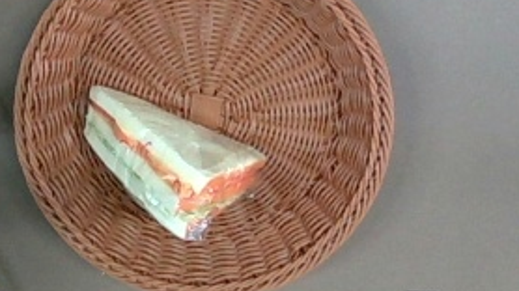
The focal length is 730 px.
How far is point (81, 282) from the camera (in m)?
0.638
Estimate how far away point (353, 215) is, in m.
0.572
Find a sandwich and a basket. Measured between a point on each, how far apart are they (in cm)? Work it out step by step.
Sandwich: at (170, 163), depth ~ 50.7 cm
Basket: at (294, 15), depth ~ 58.4 cm
Gap across the image ~ 14.2 cm
Depth gap = 58.4 - 50.7 = 7.7 cm
Straight-line distance = sqrt(gap across the image**2 + depth gap**2) = sqrt(14.2**2 + 7.7**2) = 16.2 cm
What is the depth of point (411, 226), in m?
0.633
